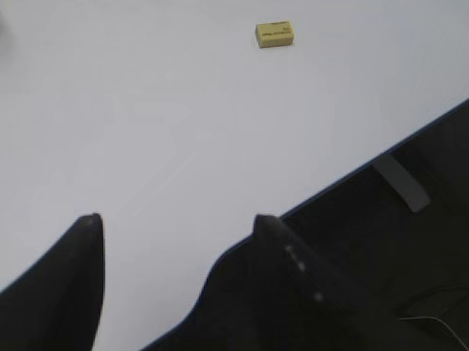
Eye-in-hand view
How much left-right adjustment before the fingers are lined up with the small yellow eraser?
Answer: Right by 9.5 centimetres
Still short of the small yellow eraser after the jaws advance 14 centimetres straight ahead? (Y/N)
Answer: Y
